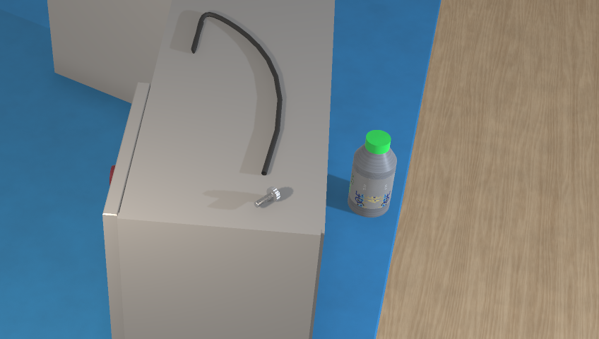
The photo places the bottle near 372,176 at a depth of 1.30 meters.
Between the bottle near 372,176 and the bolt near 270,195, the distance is 0.30 meters.
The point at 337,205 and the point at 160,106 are 0.32 meters apart.
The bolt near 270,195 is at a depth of 1.02 meters.
